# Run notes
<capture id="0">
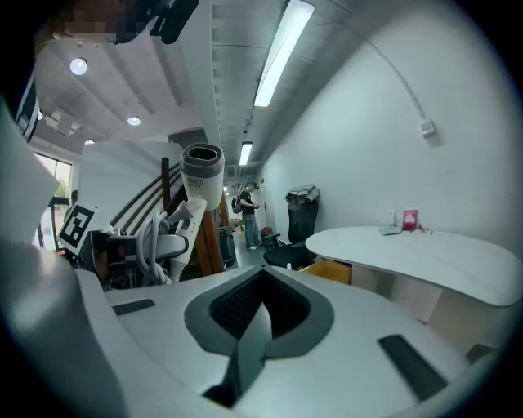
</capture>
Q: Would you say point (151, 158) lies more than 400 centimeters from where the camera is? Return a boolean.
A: False
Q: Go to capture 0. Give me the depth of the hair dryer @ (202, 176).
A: 16 centimeters
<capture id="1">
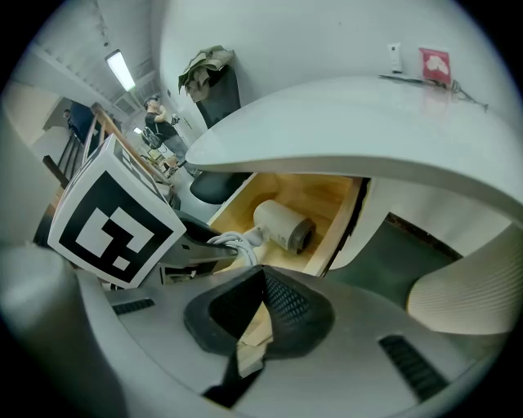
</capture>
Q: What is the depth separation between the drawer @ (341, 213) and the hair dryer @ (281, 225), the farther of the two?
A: 5 centimeters
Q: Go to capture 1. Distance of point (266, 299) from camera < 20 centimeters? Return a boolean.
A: True
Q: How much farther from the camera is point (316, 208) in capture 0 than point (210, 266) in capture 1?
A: 113 centimeters
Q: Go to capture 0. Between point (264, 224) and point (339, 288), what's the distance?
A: 407 centimeters
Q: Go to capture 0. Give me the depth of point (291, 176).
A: 199 centimeters
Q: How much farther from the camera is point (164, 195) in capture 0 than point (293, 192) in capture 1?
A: 217 centimeters
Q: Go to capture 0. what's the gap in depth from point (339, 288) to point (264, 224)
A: 403 centimeters
